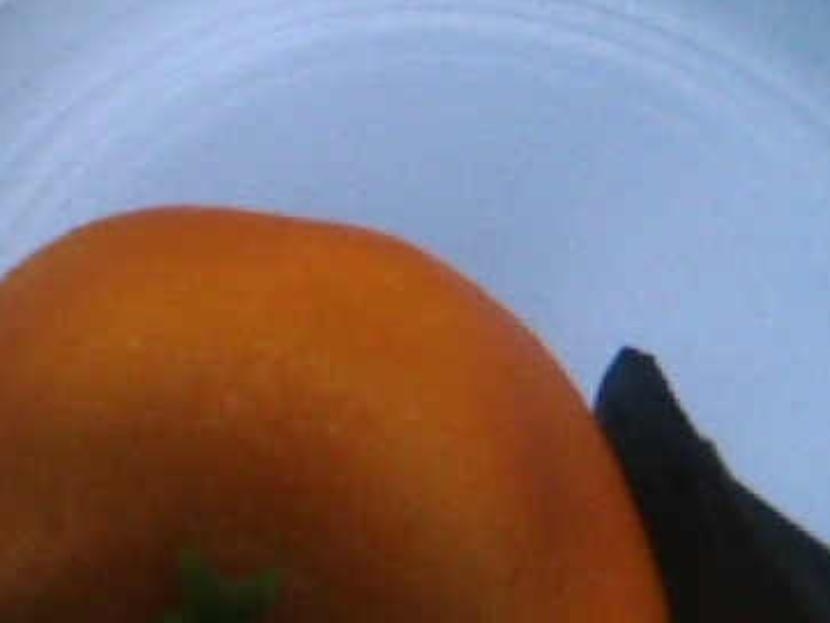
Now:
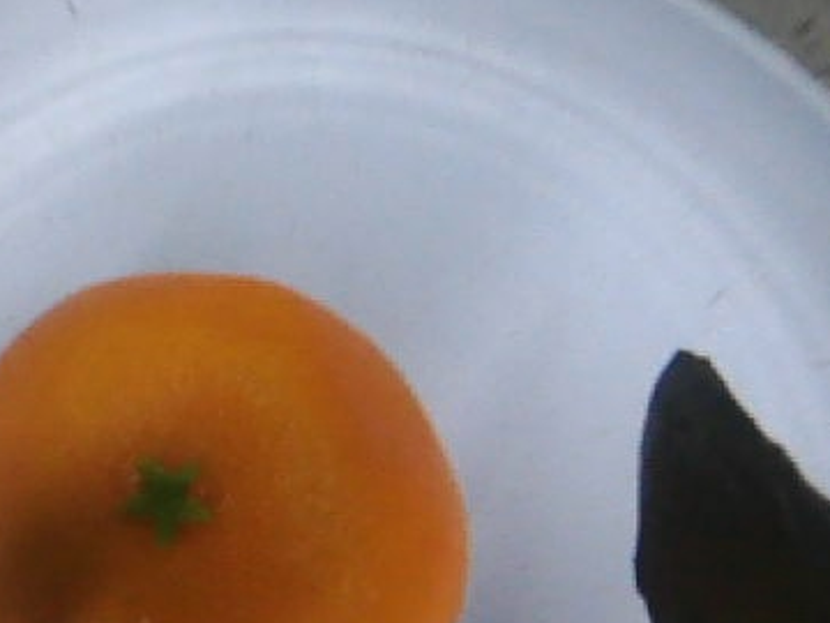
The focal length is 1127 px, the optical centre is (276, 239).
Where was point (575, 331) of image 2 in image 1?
[707, 267]
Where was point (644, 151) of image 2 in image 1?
[775, 94]
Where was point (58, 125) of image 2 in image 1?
[201, 64]
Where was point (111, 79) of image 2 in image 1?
[252, 22]
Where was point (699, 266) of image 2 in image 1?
out of view
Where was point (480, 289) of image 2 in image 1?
[611, 226]
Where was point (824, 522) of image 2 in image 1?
on the gripper
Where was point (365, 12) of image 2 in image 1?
out of view
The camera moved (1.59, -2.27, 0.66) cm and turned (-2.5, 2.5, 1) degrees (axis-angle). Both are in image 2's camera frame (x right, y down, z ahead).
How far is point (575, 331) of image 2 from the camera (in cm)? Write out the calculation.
Match in image 1: (707, 267)
Lens distortion: small
Corrected for the turn = (707, 267) rotated by (2.5, -2.5, -1) degrees = (652, 211)
Disparity in y = 211 - 331 = -120 px
Pixels from centre = 211 - 239 = -28 px
Depth = (focal length * move down - pixels from centre * move ahead) / disparity = (1127 * (-2.27) - (-28) * 0.66) / (-120) = (-2558.29 - (-18.48)) / (-120) = -2539.81 / (-120) = 21.2 cm
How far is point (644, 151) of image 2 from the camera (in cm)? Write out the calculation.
Match in image 1: (775, 94)
Lens distortion: small
Corrected for the turn = (775, 94) rotated by (2.5, -2.5, -1) degrees = (717, 39)
Disparity in y = 39 - 151 = -112 px
Pixels from centre = 39 - 239 = -200 px
Depth = (focal length * move down - pixels from centre * move ahead) / disparity = (1127 * (-2.27) - (-200) * 0.66) / (-112) = (-2558.29 - (-132)) / (-112) = -2426.29 / (-112) = 21.7 cm
